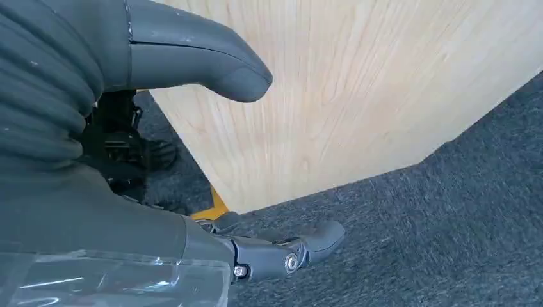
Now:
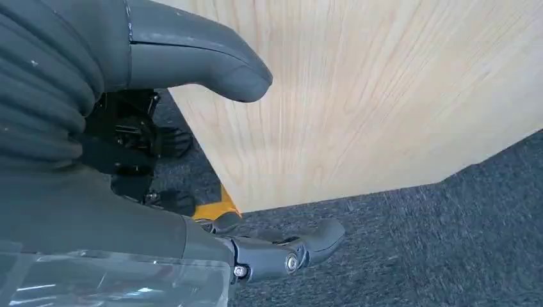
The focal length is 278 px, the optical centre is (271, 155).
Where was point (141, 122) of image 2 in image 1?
[129, 136]
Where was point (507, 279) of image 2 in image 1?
[491, 245]
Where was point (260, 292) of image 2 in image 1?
[262, 290]
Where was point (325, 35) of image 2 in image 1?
[295, 35]
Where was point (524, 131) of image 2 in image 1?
[487, 105]
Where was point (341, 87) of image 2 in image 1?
[316, 82]
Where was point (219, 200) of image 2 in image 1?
[212, 206]
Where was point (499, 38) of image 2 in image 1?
[449, 23]
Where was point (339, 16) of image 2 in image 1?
[306, 17]
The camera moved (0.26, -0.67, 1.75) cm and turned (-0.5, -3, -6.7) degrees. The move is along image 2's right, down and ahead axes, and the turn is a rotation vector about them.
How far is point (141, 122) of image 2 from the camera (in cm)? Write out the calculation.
Same point in image 1: (129, 136)
Lens distortion: small
With the camera's turn undone = (129, 136) rotated by (0.5, 3, 6.7) degrees = (150, 119)
Parallax in x = 150 - 141 = 9 px, too small to triangulate
Depth: about 38.6 cm
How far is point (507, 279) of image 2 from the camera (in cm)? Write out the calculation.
Same point in image 1: (491, 245)
Lens distortion: small
With the camera's turn undone = (491, 245) rotated by (0.5, 3, 6.7) degrees = (502, 273)
Parallax in y = 273 - 279 = -6 px, too small to triangulate
Depth: about 65.2 cm
